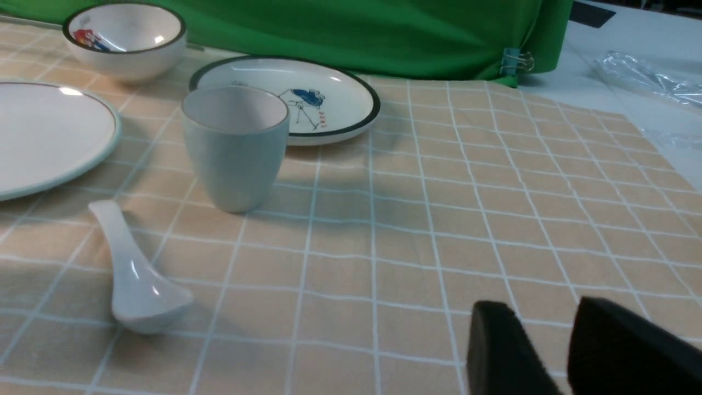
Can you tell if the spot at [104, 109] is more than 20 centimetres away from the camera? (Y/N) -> Y
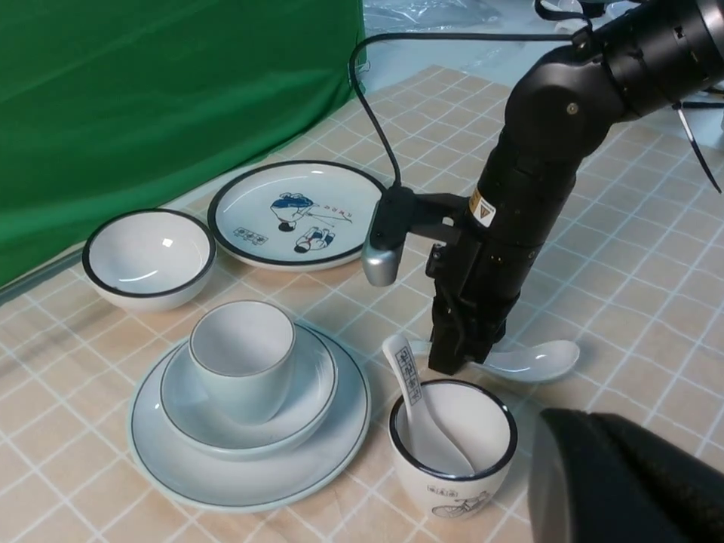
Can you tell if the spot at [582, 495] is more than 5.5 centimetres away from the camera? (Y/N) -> Y
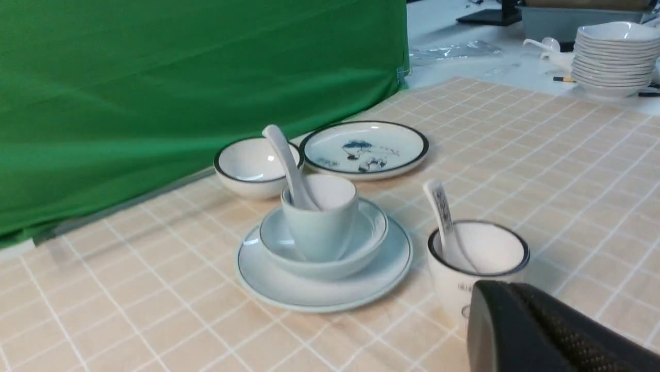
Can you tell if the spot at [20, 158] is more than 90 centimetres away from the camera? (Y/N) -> N
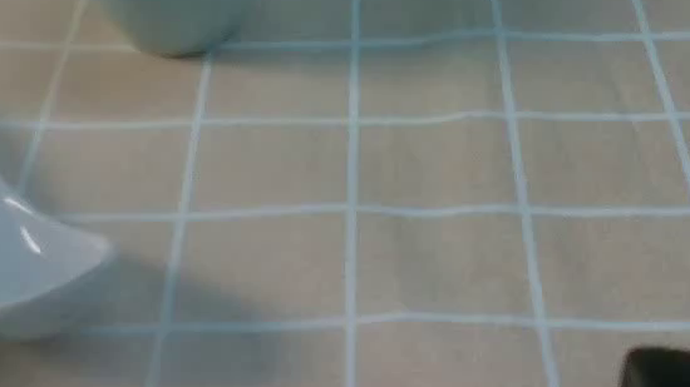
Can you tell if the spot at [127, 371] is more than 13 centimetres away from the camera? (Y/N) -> Y
